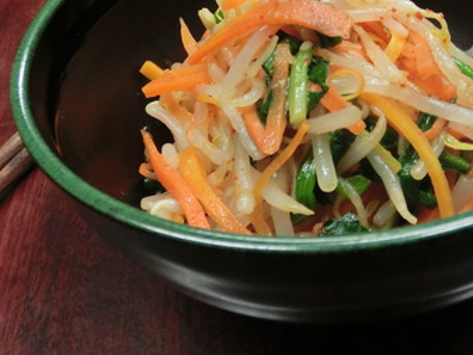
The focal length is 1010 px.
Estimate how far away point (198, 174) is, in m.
0.222
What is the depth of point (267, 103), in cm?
22.1
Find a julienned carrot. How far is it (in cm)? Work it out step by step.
Position in the image: (278, 17)
Opposite edges: (187, 58), (347, 14)
Size in the image = √((347 − 187)² + (58 − 14)²) = 166 px
Real size ≈ 3.7 cm
Depth = focal length × real size ÷ size in the image = 1010 × 3.7 ÷ 166 = 22.5 cm
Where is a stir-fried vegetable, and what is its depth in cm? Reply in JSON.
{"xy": [341, 115], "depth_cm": 21.5}
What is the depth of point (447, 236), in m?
0.165
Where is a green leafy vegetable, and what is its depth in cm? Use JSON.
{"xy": [343, 226], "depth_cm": 20.8}
